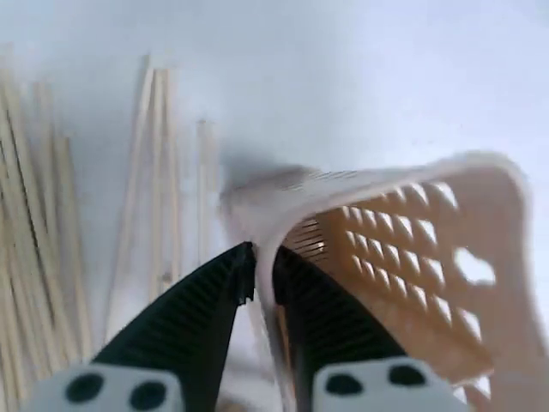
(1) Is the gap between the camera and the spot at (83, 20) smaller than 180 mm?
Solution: no
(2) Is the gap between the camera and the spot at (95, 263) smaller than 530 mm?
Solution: yes
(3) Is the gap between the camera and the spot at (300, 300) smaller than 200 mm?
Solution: yes
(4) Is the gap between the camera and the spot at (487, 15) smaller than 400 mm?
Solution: yes
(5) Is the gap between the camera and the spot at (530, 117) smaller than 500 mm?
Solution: yes
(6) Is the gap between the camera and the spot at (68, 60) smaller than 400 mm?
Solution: yes
